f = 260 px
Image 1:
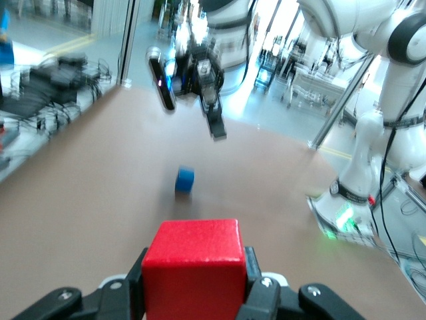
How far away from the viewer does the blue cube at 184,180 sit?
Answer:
80.7 centimeters
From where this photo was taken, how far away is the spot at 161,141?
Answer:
105.0 centimeters
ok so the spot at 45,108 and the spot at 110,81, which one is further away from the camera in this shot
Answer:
the spot at 110,81
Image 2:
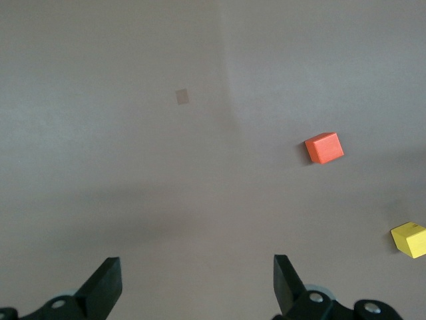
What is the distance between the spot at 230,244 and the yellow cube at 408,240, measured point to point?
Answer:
36.7 centimeters
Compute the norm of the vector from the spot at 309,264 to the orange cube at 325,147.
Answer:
26.6 centimeters
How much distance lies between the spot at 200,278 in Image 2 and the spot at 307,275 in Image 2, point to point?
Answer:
24.1 centimeters
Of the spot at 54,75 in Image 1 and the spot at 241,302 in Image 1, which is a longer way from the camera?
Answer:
the spot at 54,75 in Image 1
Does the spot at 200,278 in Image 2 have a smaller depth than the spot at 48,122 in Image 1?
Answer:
yes
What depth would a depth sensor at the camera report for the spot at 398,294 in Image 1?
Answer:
76.6 centimeters
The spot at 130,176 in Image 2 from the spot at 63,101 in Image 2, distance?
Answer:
20.7 centimeters
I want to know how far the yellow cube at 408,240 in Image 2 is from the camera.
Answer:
52.8 centimeters
